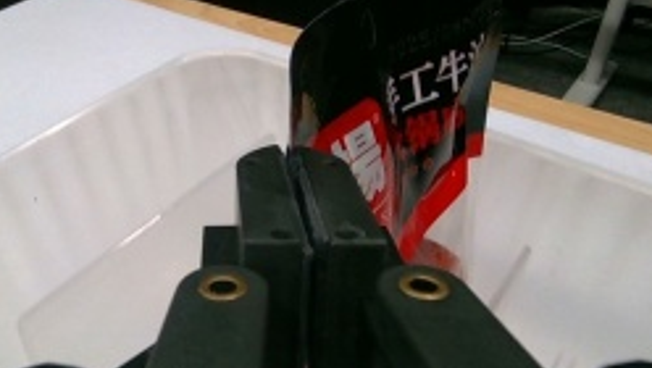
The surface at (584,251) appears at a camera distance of 19.2 centimetres.
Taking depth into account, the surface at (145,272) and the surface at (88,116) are 6.0 centimetres apart.
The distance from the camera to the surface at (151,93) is 21.6 centimetres.
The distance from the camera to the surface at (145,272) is 20.4 centimetres.
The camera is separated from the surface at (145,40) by 43.3 centimetres.
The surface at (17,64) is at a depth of 40.5 centimetres.
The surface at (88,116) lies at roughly 19.5 centimetres from the camera.
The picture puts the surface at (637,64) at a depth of 174.3 centimetres.
